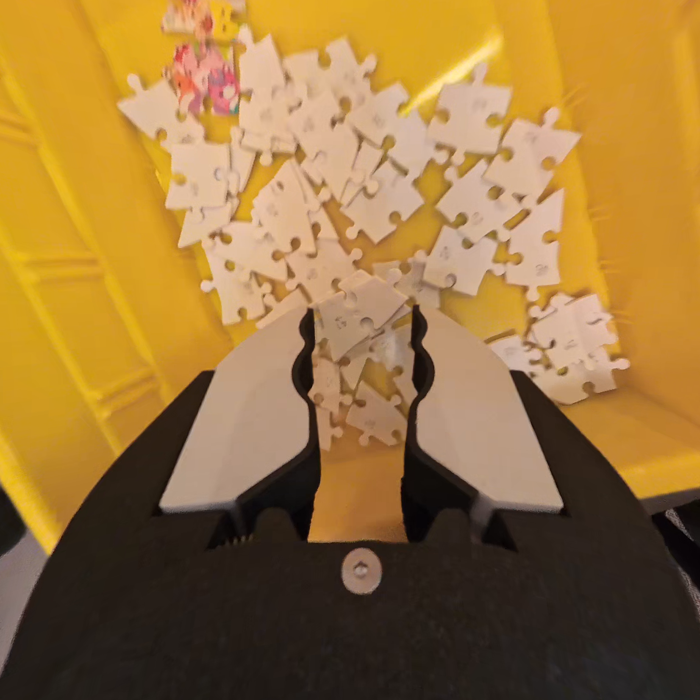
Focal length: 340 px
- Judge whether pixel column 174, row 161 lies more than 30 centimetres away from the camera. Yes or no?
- no
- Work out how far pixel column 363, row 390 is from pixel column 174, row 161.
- about 13.9 centimetres
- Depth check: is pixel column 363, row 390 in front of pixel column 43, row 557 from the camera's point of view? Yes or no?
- yes
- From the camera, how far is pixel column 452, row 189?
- about 14.3 centimetres
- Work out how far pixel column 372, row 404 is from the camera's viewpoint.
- about 17.9 centimetres
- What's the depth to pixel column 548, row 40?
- about 12.5 centimetres
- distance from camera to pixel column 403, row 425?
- about 18.1 centimetres
